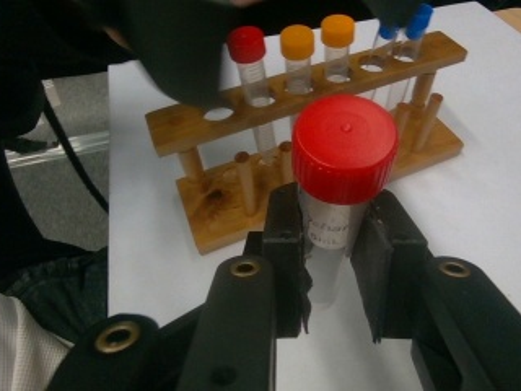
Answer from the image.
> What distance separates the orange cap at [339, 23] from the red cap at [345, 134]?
Close to 17.8 cm.
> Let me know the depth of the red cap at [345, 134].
Maybe 6.6 cm.
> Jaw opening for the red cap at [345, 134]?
Around 1.9 cm, I'd say.
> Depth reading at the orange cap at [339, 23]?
Approximately 21.6 cm.
